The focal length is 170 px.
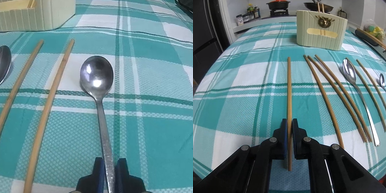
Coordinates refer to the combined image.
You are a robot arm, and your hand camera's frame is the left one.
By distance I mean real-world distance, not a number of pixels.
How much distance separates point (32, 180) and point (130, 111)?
0.352 feet

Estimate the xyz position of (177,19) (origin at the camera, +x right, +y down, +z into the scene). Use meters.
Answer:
(0.213, -0.218, 0.389)

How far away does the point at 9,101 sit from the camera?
0.158 m

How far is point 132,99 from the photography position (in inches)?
6.68

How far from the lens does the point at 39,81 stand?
18.5 centimetres

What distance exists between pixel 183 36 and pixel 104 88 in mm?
246

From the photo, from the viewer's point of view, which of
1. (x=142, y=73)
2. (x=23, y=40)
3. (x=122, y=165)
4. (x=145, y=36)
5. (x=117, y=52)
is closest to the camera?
(x=122, y=165)

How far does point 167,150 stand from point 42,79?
0.151 metres

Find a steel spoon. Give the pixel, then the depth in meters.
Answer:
(97, 75), 0.173 meters

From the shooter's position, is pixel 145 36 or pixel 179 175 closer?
pixel 179 175

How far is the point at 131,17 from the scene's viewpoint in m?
0.347

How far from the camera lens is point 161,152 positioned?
5.04 inches

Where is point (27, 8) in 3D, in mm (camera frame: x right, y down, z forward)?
(-123, -158, 253)

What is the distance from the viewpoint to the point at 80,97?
169 millimetres

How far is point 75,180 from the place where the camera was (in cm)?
11.1

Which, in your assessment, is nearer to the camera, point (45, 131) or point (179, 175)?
point (179, 175)

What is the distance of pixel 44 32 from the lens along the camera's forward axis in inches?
11.00

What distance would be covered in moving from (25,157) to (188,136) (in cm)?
14.6
